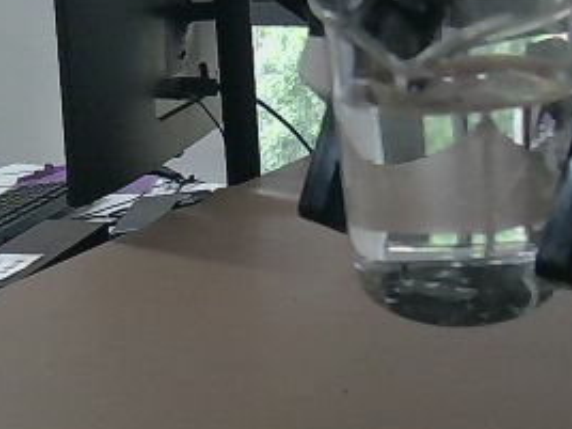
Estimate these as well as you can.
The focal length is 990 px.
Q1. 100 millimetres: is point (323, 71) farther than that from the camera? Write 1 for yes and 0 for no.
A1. 1

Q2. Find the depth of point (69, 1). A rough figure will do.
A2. 901 millimetres

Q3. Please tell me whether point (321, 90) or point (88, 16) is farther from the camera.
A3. point (88, 16)

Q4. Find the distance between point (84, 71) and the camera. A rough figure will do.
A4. 934 millimetres

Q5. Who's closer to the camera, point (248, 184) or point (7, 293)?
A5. point (7, 293)

